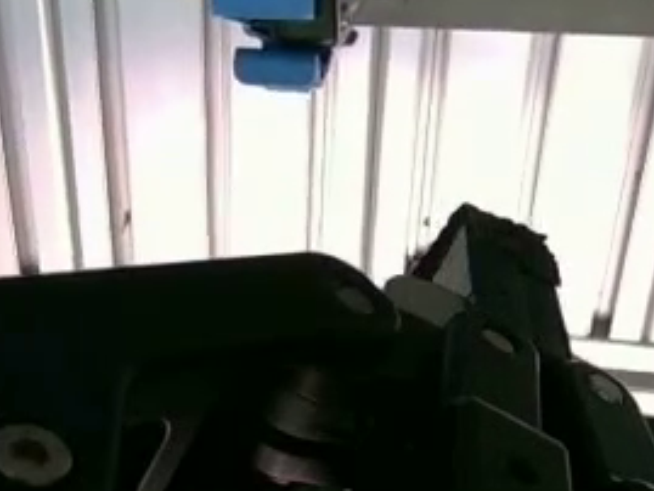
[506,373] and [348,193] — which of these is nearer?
[506,373]

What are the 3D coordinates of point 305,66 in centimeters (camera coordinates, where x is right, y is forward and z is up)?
(-0.4, 19.7, 3.5)

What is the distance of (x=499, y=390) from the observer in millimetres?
110

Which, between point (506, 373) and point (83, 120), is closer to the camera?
point (506, 373)

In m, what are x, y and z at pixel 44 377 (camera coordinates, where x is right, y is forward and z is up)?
(-0.023, 0.082, -0.011)

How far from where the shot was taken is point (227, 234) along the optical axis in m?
0.399

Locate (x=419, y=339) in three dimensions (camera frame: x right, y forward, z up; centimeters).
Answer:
(1.2, 12.2, -1.2)

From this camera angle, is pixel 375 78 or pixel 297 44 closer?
pixel 297 44

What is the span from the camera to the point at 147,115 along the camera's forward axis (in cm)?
38.2

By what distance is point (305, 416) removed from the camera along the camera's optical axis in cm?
10.7

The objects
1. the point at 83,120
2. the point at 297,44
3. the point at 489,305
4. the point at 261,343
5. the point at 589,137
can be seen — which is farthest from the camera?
the point at 83,120

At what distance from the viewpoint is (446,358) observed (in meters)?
0.115

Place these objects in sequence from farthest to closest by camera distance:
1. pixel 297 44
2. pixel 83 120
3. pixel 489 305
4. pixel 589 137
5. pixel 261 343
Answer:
pixel 83 120 > pixel 589 137 > pixel 297 44 > pixel 489 305 > pixel 261 343

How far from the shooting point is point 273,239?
0.397 meters

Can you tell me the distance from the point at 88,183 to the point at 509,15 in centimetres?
17.7

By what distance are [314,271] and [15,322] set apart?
0.122 ft

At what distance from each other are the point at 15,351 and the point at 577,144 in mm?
309

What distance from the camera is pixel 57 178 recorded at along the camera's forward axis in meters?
0.399

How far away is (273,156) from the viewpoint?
38.2 centimetres

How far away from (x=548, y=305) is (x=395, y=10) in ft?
0.716

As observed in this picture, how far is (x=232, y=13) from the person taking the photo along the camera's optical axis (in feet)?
0.649

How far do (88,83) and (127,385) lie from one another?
310 mm

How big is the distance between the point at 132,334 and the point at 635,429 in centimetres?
6.5
